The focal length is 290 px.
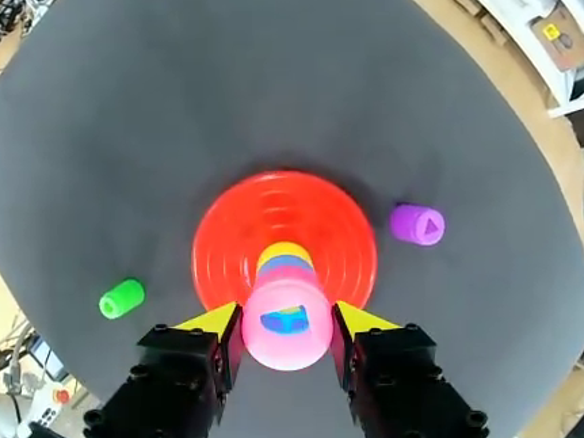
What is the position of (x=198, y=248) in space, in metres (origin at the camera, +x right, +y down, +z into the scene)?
(-0.083, 0.027, 0.246)

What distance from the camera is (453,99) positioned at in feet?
0.870

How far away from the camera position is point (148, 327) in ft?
0.884

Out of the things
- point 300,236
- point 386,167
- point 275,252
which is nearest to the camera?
point 275,252

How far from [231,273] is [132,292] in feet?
0.354

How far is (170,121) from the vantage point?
25.6cm

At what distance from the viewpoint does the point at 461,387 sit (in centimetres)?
29.3

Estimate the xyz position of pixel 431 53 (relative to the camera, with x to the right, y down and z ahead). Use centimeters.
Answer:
(16.0, -18.8, 26.0)

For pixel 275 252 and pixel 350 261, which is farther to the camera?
pixel 350 261

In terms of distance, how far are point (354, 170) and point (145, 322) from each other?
27.0 centimetres

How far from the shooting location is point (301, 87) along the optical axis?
25.9cm

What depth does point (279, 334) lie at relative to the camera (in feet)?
0.313

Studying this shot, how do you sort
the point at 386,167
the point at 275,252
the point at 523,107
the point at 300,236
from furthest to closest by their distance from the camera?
the point at 523,107 > the point at 386,167 > the point at 300,236 > the point at 275,252

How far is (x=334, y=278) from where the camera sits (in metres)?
0.250

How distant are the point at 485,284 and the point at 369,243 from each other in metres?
0.176

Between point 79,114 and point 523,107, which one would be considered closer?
point 79,114

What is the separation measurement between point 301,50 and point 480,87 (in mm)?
220

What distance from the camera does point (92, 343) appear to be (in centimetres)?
26.9

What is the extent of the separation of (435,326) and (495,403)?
0.242m

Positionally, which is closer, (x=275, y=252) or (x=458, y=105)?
(x=275, y=252)

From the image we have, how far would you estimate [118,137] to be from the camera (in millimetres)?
255

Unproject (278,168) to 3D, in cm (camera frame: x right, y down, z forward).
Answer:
(-1.3, -4.7, 26.4)

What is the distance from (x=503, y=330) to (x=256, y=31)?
47.8 centimetres
